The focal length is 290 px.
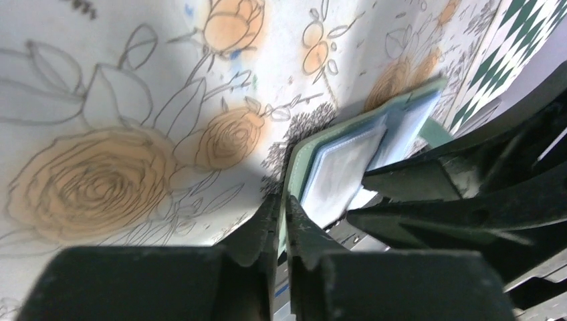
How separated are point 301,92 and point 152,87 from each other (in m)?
0.058

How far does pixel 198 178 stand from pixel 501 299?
0.294ft

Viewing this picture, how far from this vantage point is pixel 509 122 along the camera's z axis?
13.6 cm

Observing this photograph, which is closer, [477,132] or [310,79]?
[310,79]

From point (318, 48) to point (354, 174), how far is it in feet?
0.357

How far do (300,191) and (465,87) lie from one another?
9.07 inches

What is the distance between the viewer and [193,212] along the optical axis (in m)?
0.112

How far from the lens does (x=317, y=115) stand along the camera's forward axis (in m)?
0.130

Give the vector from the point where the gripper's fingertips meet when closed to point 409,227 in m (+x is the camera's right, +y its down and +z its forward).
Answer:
(0.067, 0.015, 0.001)

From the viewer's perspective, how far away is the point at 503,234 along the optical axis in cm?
11.0

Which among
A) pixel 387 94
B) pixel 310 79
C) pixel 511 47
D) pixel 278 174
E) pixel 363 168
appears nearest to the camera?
pixel 310 79

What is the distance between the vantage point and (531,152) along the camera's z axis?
0.450 feet

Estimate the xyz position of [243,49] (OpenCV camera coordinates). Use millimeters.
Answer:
(-12, -32, 81)

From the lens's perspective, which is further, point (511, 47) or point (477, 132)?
point (511, 47)

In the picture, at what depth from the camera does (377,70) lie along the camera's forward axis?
0.467 feet

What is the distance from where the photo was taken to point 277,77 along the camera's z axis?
0.098m

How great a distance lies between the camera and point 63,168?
67 mm

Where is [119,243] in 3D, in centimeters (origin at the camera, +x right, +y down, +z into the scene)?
(-5.5, 2.6, 9.5)

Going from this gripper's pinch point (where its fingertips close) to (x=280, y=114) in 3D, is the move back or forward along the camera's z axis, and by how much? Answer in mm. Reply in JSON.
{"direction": "back", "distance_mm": 38}

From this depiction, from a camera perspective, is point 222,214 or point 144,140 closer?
point 144,140

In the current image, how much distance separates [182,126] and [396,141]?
16.5 centimetres

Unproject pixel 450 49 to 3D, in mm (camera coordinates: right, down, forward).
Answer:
(113, -78, 194)

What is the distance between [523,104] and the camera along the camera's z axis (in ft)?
0.440

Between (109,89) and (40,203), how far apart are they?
3.3cm

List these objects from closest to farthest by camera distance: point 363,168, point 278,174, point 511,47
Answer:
point 278,174
point 363,168
point 511,47

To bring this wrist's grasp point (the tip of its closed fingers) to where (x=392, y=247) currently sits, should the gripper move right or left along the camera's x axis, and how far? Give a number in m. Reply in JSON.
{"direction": "right", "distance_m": 0.067}

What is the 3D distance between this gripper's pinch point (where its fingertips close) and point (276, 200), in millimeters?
17
